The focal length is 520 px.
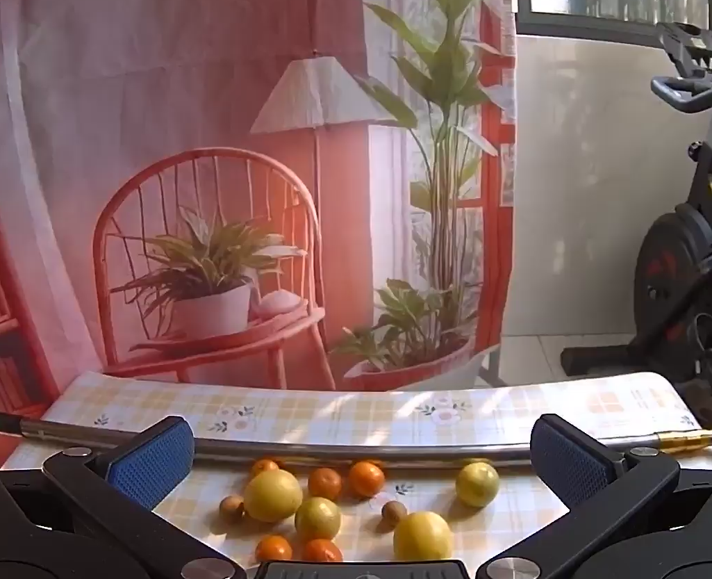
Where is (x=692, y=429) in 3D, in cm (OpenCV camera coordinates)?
(44.0, 18.1, 55.6)

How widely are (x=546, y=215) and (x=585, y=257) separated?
20.0 cm

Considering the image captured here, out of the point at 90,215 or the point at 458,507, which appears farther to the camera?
the point at 90,215

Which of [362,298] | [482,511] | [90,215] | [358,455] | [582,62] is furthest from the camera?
[582,62]

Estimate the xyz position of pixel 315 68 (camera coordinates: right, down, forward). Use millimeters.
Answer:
(-68, -369, 812)

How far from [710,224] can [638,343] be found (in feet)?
1.50

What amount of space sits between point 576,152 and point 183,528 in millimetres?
1410

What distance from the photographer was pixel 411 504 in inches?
20.28

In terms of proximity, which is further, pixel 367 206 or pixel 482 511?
pixel 367 206

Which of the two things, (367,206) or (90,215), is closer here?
(90,215)

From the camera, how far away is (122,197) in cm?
74.0

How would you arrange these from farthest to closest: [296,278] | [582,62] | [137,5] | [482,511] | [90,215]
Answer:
1. [582,62]
2. [296,278]
3. [90,215]
4. [137,5]
5. [482,511]

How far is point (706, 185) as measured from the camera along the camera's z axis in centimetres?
102.9

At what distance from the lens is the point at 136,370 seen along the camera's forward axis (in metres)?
0.86

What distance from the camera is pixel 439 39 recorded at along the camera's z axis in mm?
906

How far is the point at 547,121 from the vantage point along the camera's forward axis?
1.38 metres

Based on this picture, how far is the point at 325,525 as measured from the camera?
0.46 meters

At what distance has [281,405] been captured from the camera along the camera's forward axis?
2.273ft

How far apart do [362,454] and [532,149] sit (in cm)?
116.1

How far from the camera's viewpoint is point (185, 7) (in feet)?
2.21

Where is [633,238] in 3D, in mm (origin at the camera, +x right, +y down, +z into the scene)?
(886, -167, 1484)

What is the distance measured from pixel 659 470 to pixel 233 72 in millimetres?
809

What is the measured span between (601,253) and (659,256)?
10.07 inches
